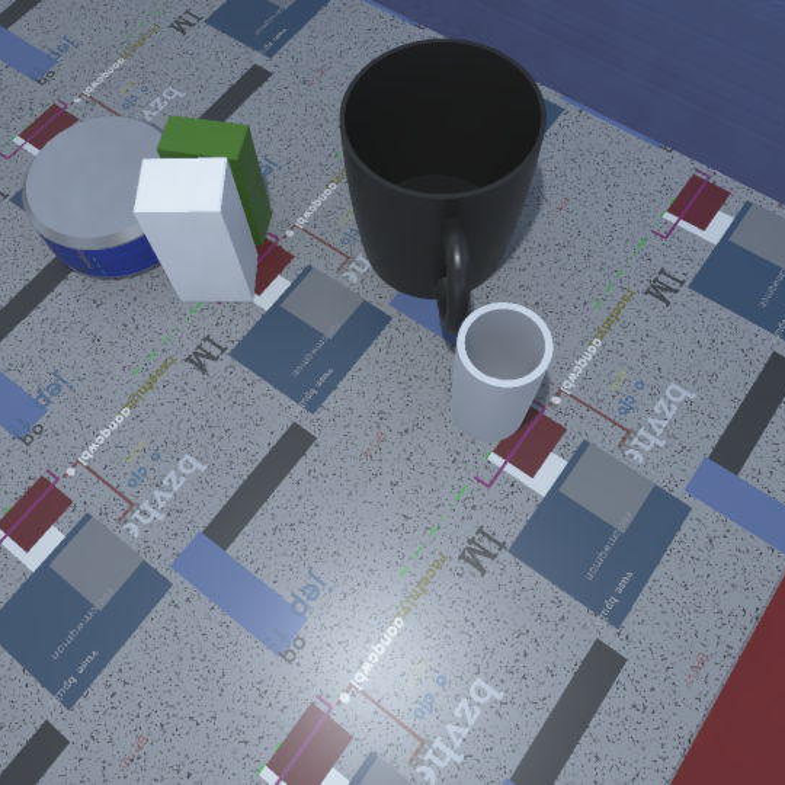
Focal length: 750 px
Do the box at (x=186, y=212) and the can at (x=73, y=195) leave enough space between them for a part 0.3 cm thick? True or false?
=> True
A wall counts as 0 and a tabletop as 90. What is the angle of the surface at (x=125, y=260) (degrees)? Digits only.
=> 0
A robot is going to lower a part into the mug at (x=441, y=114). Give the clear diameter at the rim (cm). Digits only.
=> 8.3
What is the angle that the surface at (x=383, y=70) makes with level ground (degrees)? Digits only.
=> 89
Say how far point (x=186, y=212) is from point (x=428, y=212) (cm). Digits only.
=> 10.3
